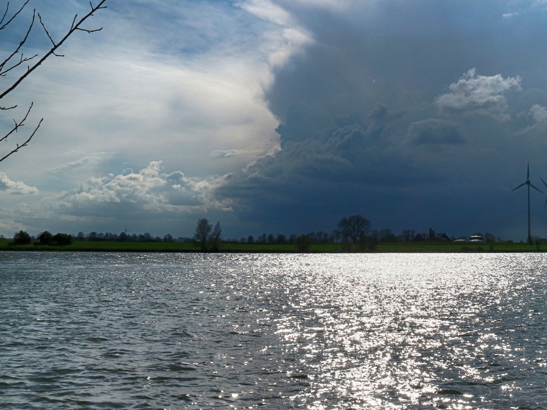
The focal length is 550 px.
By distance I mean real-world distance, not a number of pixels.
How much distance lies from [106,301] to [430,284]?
43.4 meters

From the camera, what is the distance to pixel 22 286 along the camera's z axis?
2735 inches

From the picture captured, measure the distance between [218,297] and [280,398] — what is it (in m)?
38.4

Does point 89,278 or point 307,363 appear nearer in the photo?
point 307,363

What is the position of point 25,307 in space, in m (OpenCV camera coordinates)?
(-18.94, 7.88, 47.33)

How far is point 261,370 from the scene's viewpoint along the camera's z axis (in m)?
21.6

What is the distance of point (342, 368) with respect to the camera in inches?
843

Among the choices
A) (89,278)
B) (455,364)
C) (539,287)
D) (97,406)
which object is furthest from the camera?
(89,278)

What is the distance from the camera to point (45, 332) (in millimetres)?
33261

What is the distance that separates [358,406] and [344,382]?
302 cm

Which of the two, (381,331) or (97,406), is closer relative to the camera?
(97,406)

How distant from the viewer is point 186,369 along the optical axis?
2218 cm

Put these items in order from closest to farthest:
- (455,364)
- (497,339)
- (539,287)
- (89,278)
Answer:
(455,364), (497,339), (539,287), (89,278)

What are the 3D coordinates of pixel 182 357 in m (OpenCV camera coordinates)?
(-3.67, 6.42, 24.71)

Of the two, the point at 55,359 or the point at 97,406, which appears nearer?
the point at 97,406

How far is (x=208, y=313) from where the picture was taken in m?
41.8

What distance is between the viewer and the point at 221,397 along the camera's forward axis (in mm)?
17958

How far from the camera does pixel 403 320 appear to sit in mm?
35994

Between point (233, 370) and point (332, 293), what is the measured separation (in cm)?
4047

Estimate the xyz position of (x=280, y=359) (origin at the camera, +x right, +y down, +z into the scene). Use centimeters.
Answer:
(42, 642, 2367)

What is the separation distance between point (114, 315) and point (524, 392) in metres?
30.9

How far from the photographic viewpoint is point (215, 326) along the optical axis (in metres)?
34.6

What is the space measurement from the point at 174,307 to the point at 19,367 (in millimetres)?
22382
